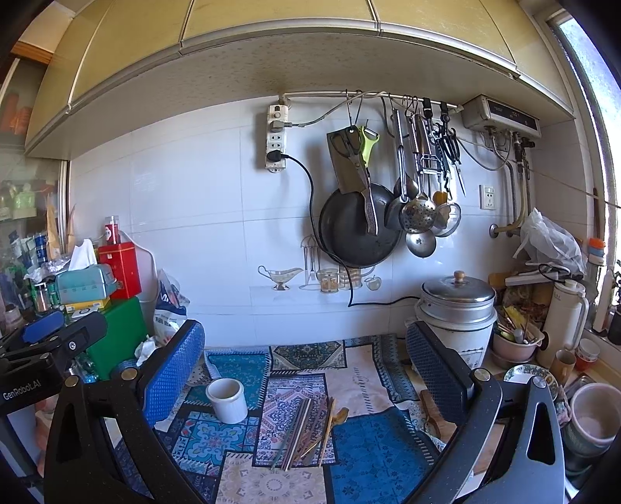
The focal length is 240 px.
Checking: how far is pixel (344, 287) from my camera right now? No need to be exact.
715 millimeters
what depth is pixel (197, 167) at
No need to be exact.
654 millimeters
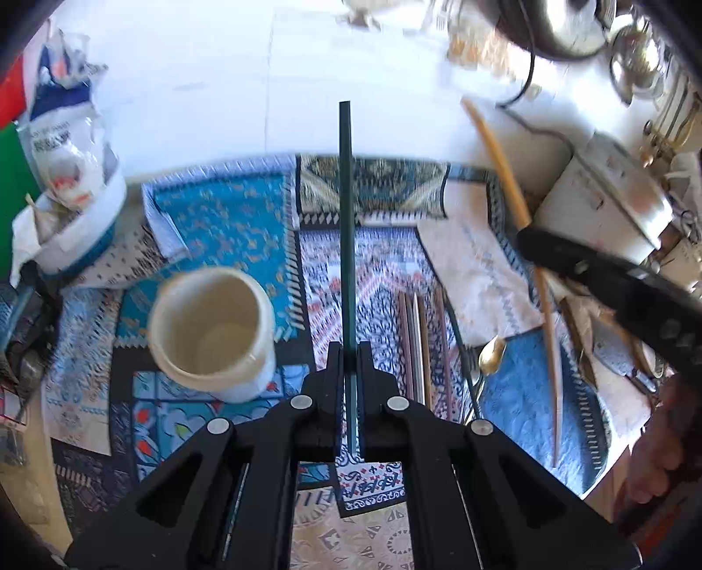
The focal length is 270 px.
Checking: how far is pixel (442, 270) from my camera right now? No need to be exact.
348 millimeters
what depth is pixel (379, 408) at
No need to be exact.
77 millimeters
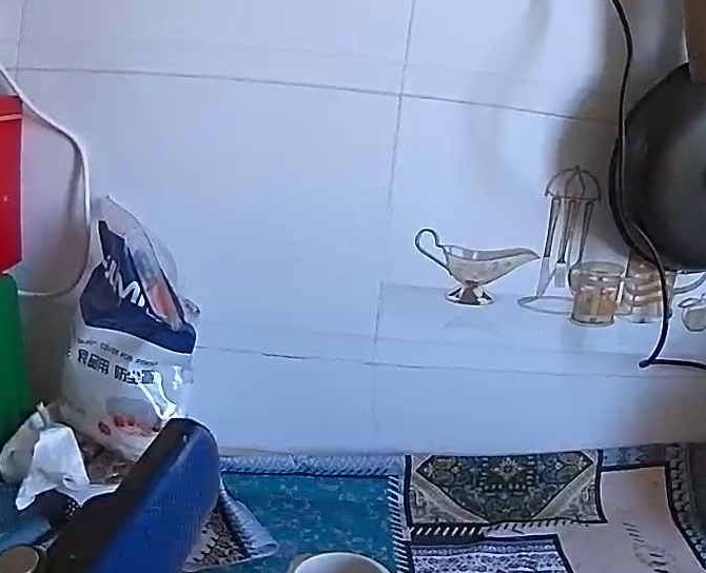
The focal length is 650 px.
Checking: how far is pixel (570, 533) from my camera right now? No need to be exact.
693 millimeters
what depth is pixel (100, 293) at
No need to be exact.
609 millimeters
